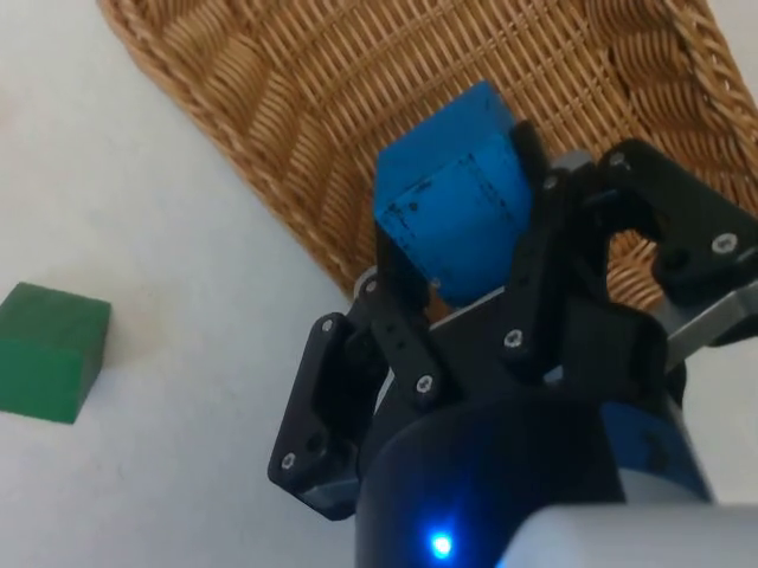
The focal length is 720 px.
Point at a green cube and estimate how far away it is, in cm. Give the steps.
Position in the image: (53, 330)
Endpoints: (35, 415), (59, 291)
Apparent span = sqrt((59 - 35)^2 + (415 - 291)^2) = 126 px
Actual span ≈ 6.7 cm
Depth = focal length * actual span / apparent span = 720 * 6.7 / 126 = 38.3 cm
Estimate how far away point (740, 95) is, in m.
0.30
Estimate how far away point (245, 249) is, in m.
0.39
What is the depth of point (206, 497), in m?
0.49
